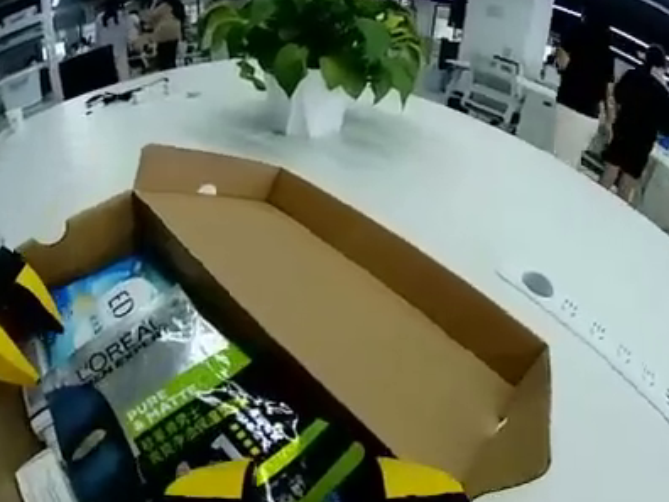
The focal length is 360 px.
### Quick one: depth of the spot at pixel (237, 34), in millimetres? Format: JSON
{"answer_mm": 475}

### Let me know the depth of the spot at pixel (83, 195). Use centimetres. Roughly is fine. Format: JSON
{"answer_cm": 43}

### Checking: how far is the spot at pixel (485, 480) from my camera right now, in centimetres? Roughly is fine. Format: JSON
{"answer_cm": 10}

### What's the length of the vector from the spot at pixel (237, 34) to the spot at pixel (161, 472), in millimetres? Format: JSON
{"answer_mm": 573}

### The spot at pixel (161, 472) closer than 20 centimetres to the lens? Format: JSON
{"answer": true}

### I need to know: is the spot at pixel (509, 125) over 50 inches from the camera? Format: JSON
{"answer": true}

